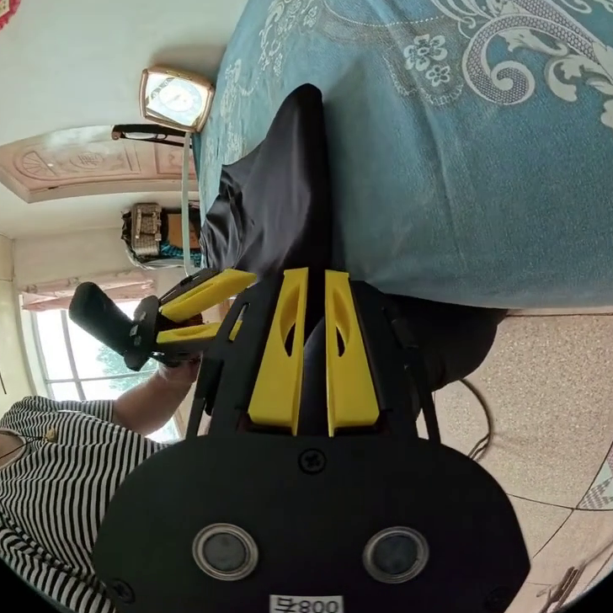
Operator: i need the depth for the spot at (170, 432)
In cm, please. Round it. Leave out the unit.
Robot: 307
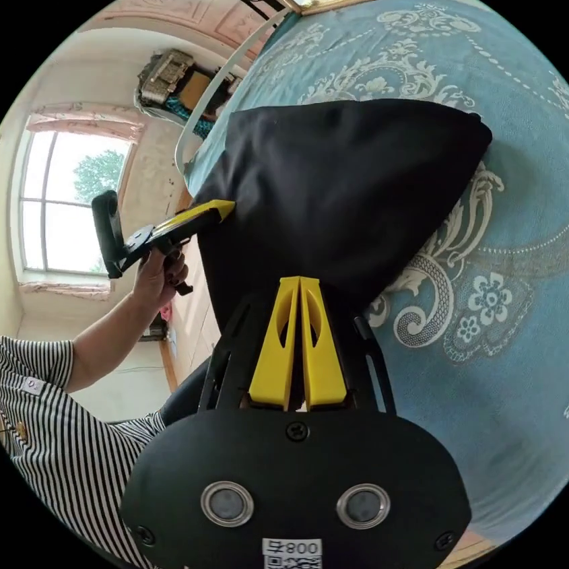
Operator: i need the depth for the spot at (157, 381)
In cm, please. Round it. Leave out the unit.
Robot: 263
